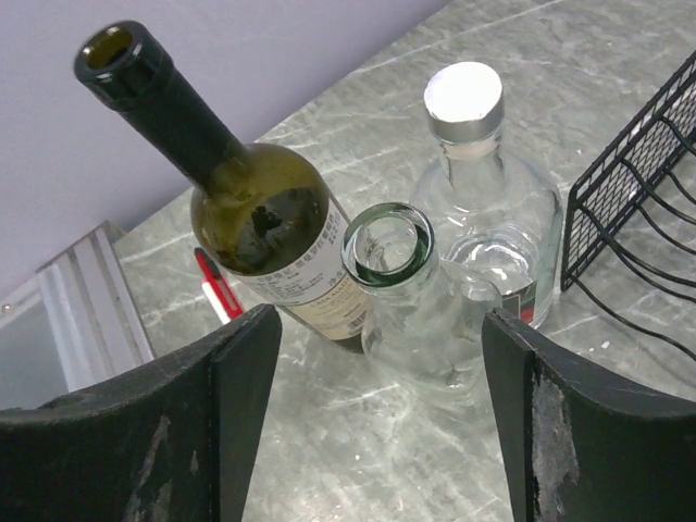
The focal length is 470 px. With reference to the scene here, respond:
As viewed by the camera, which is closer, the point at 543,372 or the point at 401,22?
the point at 543,372

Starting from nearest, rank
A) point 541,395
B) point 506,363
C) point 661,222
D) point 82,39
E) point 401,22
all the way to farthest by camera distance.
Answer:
point 541,395 → point 506,363 → point 661,222 → point 82,39 → point 401,22

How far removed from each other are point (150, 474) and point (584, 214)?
0.921ft

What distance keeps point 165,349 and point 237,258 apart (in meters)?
0.271

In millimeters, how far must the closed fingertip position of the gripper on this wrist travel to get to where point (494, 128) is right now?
99

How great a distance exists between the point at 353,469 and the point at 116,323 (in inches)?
11.51

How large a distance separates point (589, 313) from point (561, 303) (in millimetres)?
22

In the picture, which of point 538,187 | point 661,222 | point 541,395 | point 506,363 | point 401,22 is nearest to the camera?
point 541,395

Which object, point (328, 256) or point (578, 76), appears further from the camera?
point (578, 76)

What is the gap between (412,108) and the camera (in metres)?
0.500

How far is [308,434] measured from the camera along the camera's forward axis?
1.285ft

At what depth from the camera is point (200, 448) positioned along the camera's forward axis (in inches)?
3.76

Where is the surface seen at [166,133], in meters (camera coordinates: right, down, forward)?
(-0.071, -0.050, 0.194)

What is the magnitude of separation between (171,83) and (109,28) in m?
0.027

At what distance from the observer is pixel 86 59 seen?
174mm

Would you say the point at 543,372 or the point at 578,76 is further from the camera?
the point at 578,76

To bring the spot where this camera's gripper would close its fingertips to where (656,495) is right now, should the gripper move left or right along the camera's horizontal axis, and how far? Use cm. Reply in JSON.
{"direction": "right", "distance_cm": 2.4}

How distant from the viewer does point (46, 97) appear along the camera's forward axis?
17.50 inches

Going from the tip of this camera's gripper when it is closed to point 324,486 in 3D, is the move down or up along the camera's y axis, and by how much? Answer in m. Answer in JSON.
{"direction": "down", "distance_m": 0.157}

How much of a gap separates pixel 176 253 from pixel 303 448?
0.253m

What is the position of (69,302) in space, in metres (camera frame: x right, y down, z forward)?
(-0.296, 0.045, 0.536)

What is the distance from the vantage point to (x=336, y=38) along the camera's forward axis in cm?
53.9

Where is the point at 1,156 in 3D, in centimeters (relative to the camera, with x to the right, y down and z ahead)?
(-31.4, -9.6, 46.3)

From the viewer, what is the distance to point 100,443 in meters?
0.066

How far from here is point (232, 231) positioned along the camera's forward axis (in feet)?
0.782

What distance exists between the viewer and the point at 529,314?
31.6 centimetres

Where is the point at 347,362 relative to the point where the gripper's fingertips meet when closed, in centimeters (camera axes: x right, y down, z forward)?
(-1.0, 6.9, 25.7)
